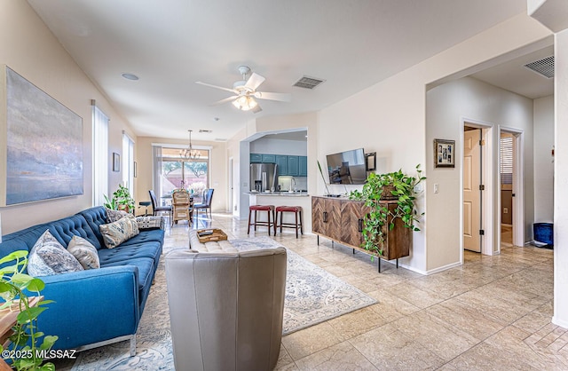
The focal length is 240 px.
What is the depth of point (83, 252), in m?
1.96
